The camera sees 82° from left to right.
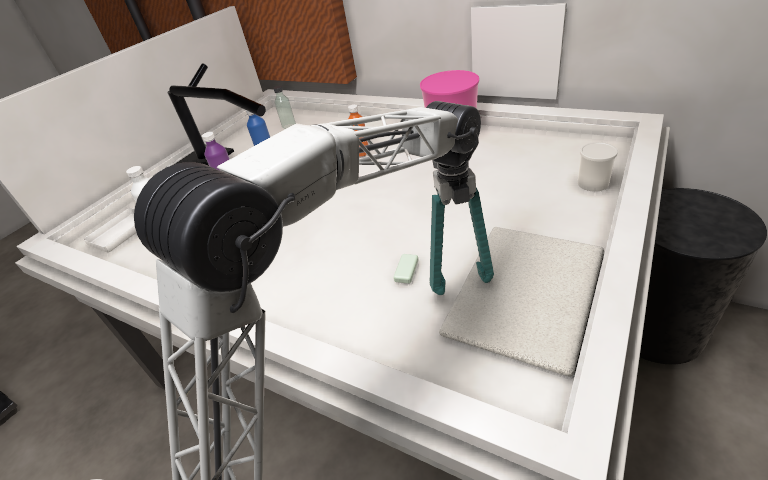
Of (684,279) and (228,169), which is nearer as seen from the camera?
(228,169)

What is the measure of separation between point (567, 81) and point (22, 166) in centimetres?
197.3

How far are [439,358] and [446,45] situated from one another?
1410 millimetres

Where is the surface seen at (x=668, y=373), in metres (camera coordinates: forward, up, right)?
(1.780, -0.534, 1.138)

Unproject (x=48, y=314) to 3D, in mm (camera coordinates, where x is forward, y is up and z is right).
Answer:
(2630, -440, -1983)

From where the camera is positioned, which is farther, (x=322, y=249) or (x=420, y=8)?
(x=420, y=8)

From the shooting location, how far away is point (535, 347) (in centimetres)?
96.4

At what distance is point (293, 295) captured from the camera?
123.2 cm

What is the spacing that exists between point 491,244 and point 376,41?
125.5 cm

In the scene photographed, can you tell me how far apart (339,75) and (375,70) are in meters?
0.174

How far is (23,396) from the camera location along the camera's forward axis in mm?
2181

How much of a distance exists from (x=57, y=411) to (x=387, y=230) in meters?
1.879

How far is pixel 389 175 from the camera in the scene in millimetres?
1647

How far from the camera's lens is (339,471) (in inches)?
65.97

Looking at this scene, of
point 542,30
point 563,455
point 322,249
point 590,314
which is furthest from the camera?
point 542,30

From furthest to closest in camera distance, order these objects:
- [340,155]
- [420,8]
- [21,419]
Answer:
1. [21,419]
2. [420,8]
3. [340,155]

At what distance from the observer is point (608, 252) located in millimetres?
1124

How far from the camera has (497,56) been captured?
179.3 cm

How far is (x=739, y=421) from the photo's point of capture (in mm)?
1601

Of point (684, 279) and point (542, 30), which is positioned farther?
point (542, 30)

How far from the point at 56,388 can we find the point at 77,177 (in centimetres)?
121.4

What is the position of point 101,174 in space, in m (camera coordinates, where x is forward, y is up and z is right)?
(1.699, 0.250, -1.079)

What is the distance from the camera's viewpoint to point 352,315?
1143 mm
